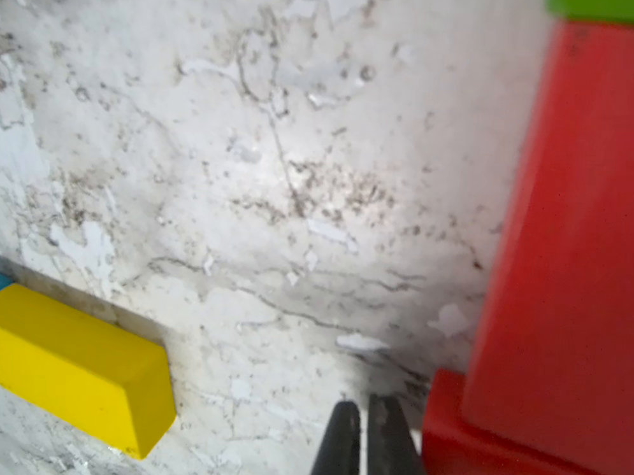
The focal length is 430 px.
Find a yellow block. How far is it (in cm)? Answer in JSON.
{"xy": [64, 360], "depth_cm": 11.6}
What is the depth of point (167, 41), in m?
0.082
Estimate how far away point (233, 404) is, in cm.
12.2
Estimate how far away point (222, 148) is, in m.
0.087
